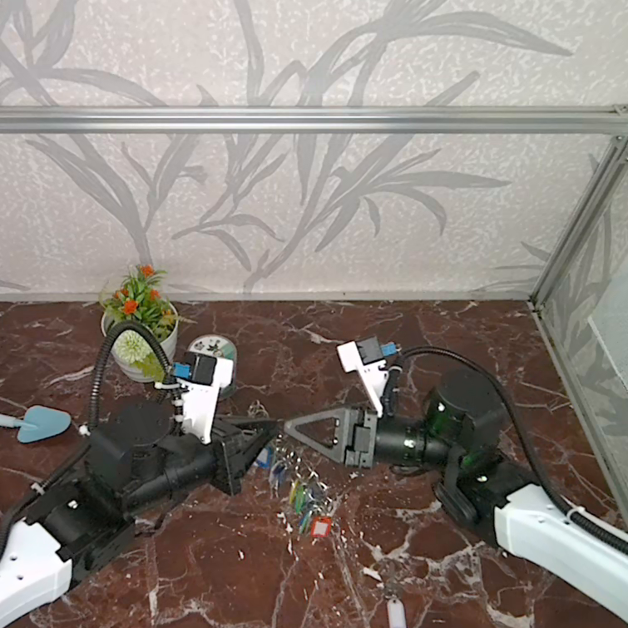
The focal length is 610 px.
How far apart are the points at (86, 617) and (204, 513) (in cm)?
22.3
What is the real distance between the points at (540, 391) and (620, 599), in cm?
67.5
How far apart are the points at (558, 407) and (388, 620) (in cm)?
51.2
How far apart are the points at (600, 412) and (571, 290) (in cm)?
24.6
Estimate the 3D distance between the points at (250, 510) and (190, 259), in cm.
51.6
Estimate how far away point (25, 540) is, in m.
0.534
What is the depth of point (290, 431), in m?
0.711
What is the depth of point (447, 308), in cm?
123.6
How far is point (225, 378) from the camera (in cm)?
65.1
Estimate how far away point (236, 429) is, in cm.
62.9
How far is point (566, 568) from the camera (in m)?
0.541
